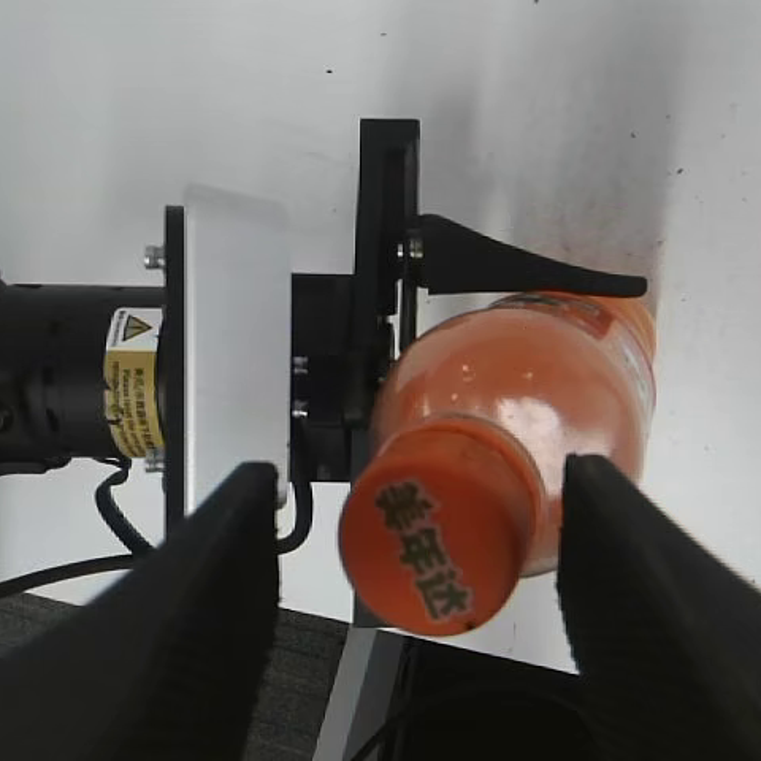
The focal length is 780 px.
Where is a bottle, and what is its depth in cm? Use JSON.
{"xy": [536, 379], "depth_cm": 14.9}
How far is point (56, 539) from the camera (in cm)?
43.2
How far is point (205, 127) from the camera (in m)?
0.373
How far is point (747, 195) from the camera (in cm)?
32.3
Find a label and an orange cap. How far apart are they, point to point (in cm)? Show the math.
Label: at (133, 333), depth ≈ 22.6 cm
Orange cap: at (436, 522), depth ≈ 11.3 cm
Offset in the image plane ≈ 9.2 cm
Depth offset = 22.6 - 11.3 = 11.3 cm
Straight-line distance = sqrt(offset in the image plane^2 + depth offset^2) = sqrt(9.2^2 + 11.3^2) = 14.6 cm
